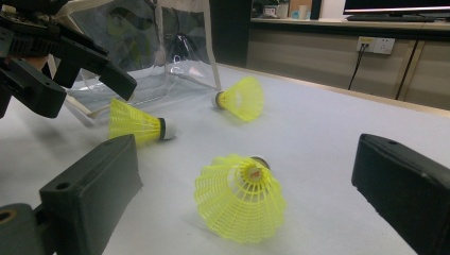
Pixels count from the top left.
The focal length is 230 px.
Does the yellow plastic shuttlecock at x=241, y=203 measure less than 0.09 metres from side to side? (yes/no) yes
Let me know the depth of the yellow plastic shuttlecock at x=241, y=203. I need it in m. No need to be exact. roughly 0.19 metres
